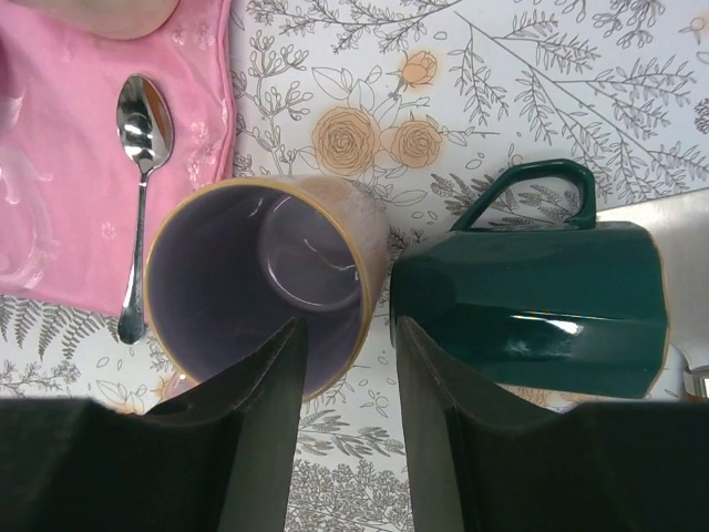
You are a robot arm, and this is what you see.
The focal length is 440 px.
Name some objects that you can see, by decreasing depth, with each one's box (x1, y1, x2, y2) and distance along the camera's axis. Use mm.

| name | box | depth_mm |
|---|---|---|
| pink cloth | [0, 0, 234, 316] | 277 |
| silver spoon | [116, 74, 174, 345] | 248 |
| beige cup | [145, 175, 389, 399] | 217 |
| dark green mug | [390, 160, 668, 398] | 176 |

